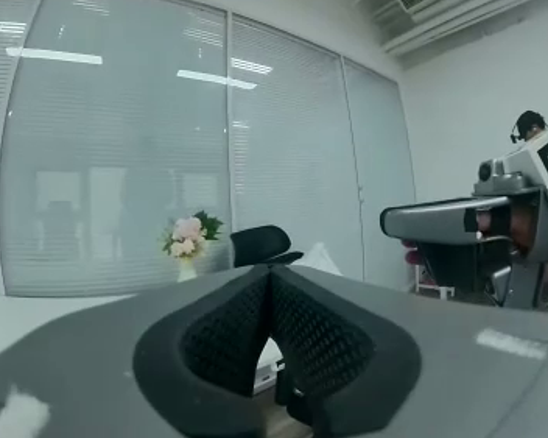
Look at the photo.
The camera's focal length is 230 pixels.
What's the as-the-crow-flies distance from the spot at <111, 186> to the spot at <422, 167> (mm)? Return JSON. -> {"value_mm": 2690}
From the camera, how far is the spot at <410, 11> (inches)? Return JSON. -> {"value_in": 59.4}
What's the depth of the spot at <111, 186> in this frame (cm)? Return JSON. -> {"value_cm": 88.3}
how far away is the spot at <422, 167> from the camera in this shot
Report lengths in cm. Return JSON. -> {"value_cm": 224.4}
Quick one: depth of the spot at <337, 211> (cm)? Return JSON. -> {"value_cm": 161.0}
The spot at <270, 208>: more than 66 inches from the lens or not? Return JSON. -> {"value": false}
